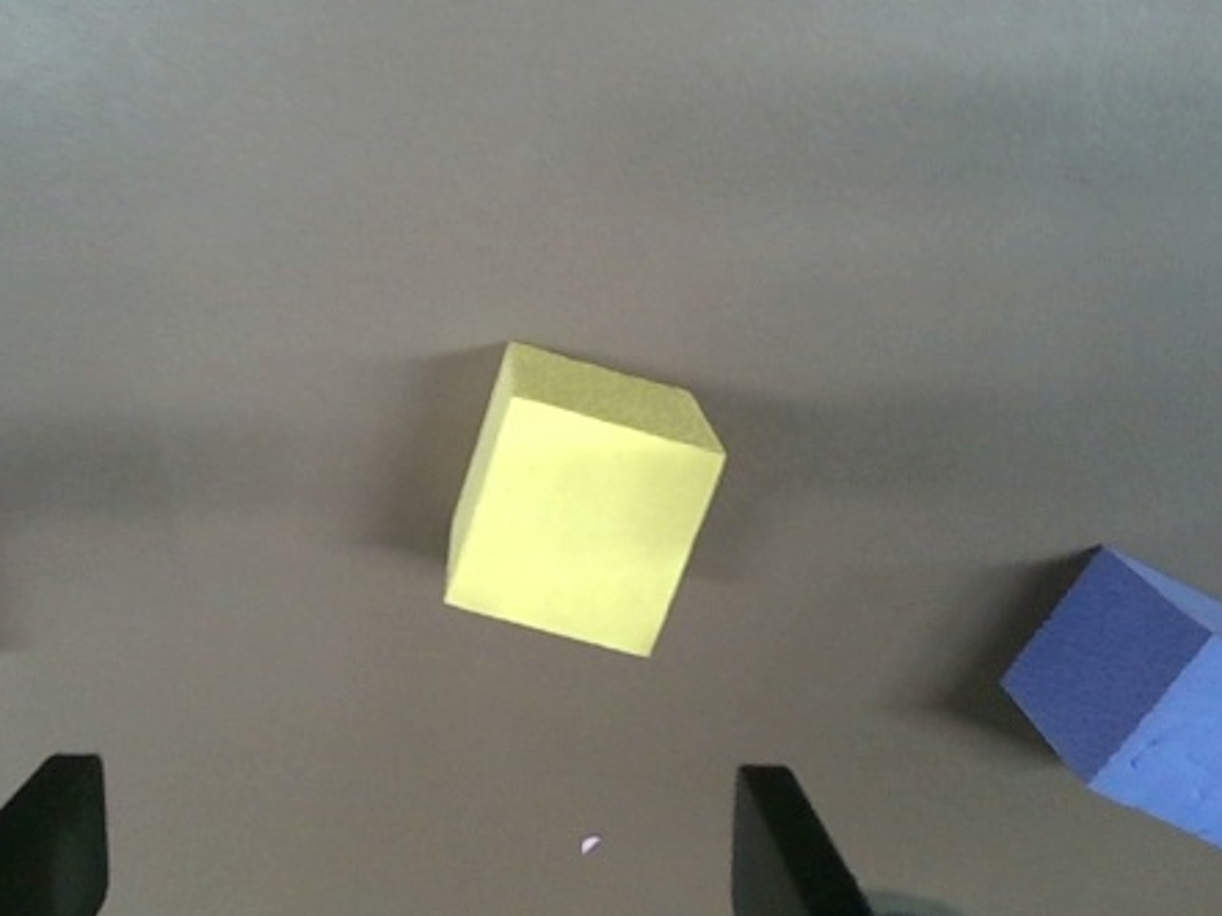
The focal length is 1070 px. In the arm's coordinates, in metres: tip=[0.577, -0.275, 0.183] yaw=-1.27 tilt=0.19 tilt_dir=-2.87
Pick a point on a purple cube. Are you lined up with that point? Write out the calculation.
Purple cube: at (1184, 702)
Where the gripper would land: (459, 447)
Gap right in the image ≈ 0.208 m
Gap up in the image ≈ -0.062 m
Image right, in the arm's axes = (cos(yaw), sin(yaw)) = (cos(-1.27), sin(-1.27)) = (0.296, -0.955)
Image up, in the arm's axes = (-sin(yaw), cos(yaw)) = (0.955, 0.296)
Move = gap right × image right + gap up × image up = 0.208 × (0.296, -0.955) + (-0.062) × (0.955, 0.296) = (0.002, -0.217) m
New position = tip + move = (0.577, -0.275) + (0.002, -0.217) = (0.579, -0.492) m
Length of the move = √(0.002² + (-0.217)²) = 0.217 m
Lined up (within 0.02 m)? 0.217 ≥ 0.02, so no
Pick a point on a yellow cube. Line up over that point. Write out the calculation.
Yellow cube: at (586, 506)
Where the gripper would land: (459, 447)
Gap right in the image ≈ 0.035 m
Gap up in the image ≈ 0.003 m
Image right, in the arm's axes = (cos(yaw), sin(yaw)) = (cos(-1.27), sin(-1.27)) = (0.296, -0.955)
Image up, in the arm's axes = (-sin(yaw), cos(yaw)) = (0.955, 0.296)
Move = gap right × image right + gap up × image up = 0.035 × (0.296, -0.955) + 0.003 × (0.955, 0.296) = (0.013, -0.033) m
New position = tip + move = (0.577, -0.275) + (0.013, -0.033) = (0.590, -0.308) m
Length of the move = √(0.013² + (-0.033)²) = 0.035 m
Lined up before the move (within 0.02 m)? 0.035 ≥ 0.02, so no
